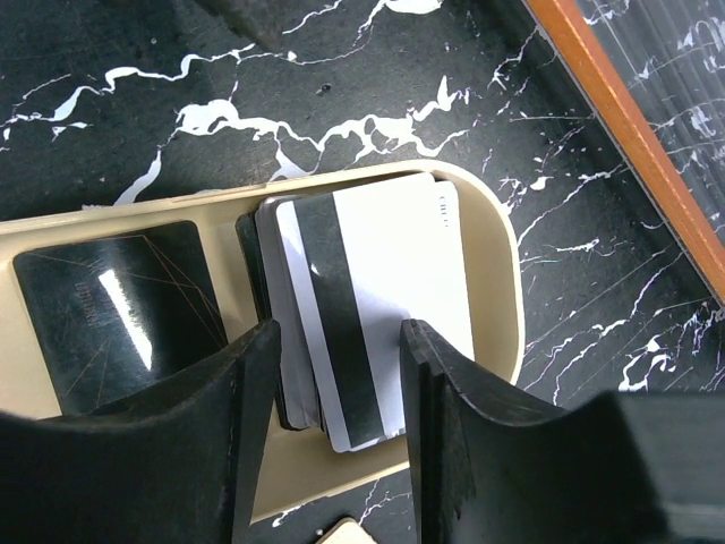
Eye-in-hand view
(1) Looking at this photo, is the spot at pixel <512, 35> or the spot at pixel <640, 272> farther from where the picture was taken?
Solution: the spot at pixel <640, 272>
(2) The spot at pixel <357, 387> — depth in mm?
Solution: 148 mm
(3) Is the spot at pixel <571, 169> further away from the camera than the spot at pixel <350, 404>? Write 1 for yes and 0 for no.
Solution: 1
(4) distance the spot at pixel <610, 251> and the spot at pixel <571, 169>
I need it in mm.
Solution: 50 mm
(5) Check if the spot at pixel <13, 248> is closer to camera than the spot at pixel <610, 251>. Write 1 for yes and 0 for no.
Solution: 1
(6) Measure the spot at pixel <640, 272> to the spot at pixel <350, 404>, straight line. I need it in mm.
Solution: 184 mm
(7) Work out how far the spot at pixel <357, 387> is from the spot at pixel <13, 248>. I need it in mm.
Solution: 114 mm
